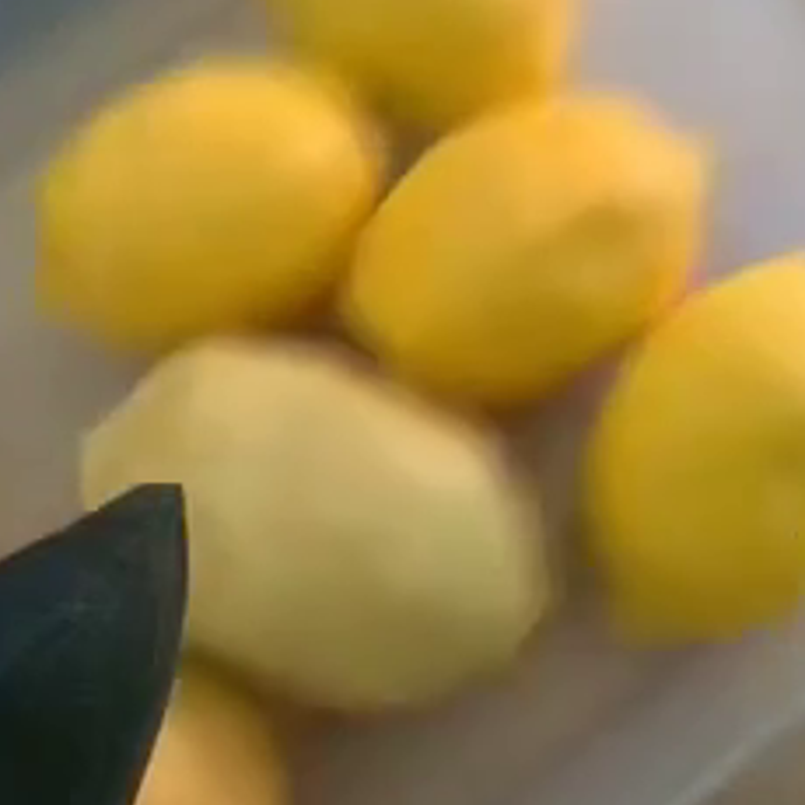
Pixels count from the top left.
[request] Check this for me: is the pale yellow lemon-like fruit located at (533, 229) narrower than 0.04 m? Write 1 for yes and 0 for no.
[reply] 0
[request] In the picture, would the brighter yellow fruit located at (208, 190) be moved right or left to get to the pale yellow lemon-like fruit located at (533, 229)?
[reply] right
